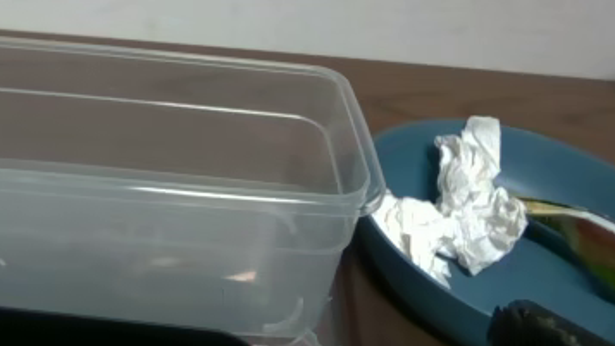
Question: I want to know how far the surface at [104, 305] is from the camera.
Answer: Somewhere near 26.9 centimeters.

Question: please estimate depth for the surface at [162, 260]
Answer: Roughly 24.9 centimeters from the viewpoint.

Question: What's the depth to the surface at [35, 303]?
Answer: Roughly 26.6 centimeters.

